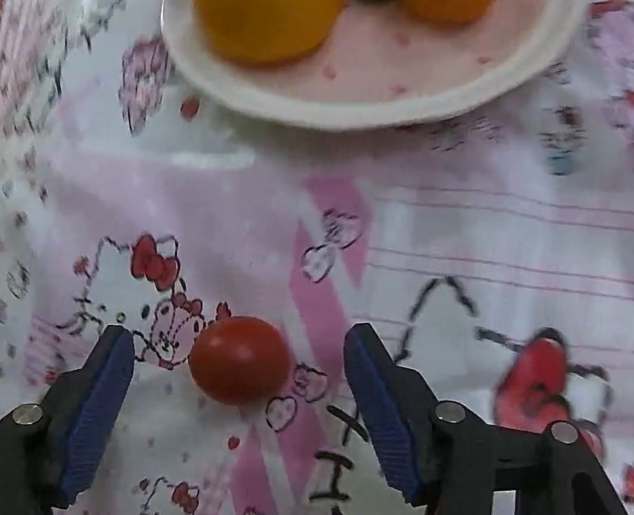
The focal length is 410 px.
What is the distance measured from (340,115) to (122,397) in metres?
0.11

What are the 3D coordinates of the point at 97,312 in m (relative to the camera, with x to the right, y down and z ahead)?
(-0.093, 0.025, 0.159)

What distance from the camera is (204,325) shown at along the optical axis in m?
0.15

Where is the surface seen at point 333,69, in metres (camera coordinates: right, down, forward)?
(0.009, -0.077, 0.160)

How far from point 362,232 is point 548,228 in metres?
0.07

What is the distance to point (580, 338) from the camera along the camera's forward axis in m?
0.12

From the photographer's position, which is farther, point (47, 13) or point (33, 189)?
point (47, 13)

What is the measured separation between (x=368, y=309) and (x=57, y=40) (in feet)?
0.71

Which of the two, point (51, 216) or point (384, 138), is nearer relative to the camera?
point (384, 138)

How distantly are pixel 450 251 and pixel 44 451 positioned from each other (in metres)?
0.13

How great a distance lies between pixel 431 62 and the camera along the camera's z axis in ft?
0.48

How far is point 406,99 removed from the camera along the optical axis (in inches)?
5.11

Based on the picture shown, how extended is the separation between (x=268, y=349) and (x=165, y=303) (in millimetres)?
53

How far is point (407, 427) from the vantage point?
7.9cm

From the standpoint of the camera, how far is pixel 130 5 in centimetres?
17.6

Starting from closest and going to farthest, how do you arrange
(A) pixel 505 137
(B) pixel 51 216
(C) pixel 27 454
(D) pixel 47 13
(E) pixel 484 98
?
(C) pixel 27 454 < (E) pixel 484 98 < (A) pixel 505 137 < (B) pixel 51 216 < (D) pixel 47 13

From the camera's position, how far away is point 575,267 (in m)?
0.12

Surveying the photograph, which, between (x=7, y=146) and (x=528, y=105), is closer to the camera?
(x=528, y=105)

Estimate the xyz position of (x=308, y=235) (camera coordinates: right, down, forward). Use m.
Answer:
(-0.003, -0.008, 0.148)

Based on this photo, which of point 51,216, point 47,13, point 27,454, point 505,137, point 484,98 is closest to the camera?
point 27,454

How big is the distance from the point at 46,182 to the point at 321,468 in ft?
0.58

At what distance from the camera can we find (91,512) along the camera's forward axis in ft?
0.44

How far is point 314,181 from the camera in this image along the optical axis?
0.490ft
